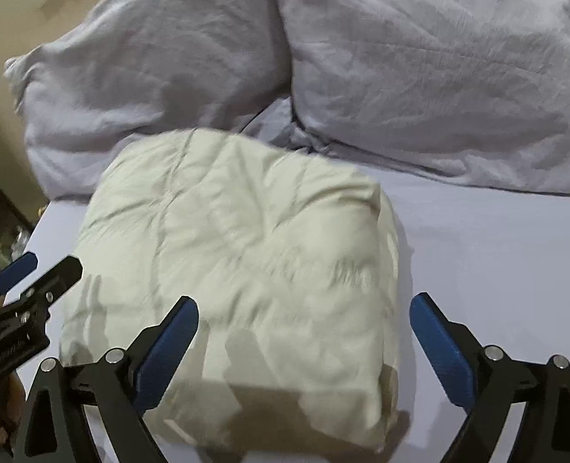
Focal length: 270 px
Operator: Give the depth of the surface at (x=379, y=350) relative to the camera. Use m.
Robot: ~0.132 meters
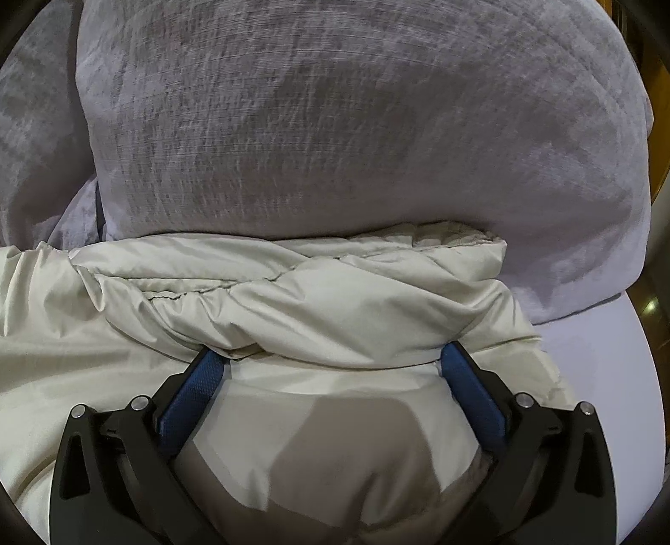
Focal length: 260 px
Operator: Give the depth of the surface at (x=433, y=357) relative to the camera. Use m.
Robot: ~0.107 meters
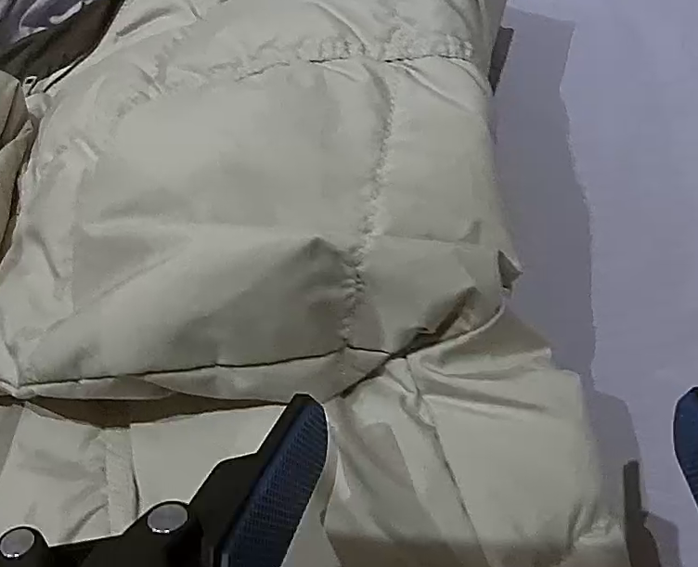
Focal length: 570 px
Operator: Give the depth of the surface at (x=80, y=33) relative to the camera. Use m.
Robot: ~0.334 meters
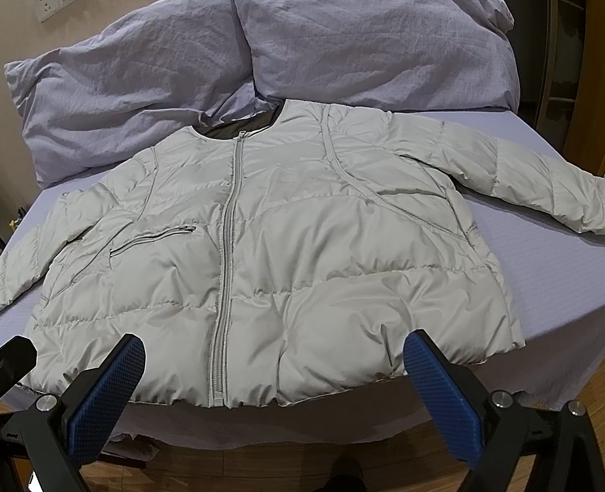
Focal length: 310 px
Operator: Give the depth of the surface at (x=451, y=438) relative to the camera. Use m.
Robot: ~0.075 meters
